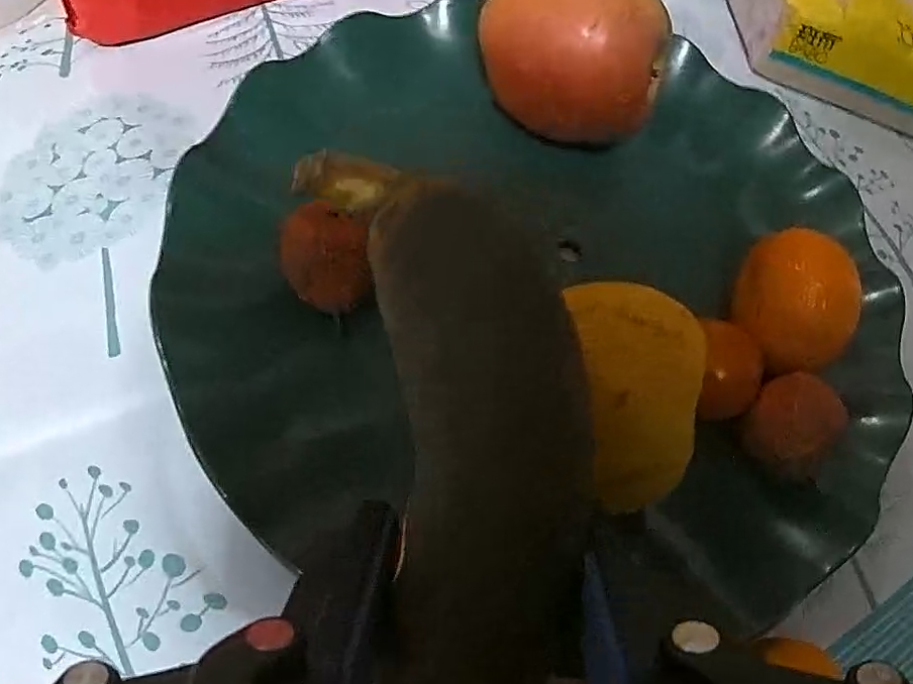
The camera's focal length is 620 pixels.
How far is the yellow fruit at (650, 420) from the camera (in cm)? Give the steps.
Real size ≈ 5.0 cm
Endpoints: (629, 284), (663, 496)
Size in pixels = √((663 - 629)² + (496 - 284)²) = 215 px
Distance from the camera = focal length × real size / size in pixels = 620 × 5.0 / 215 = 14.4 cm
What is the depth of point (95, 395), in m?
0.162
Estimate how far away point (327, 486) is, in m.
0.147
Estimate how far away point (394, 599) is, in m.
0.097
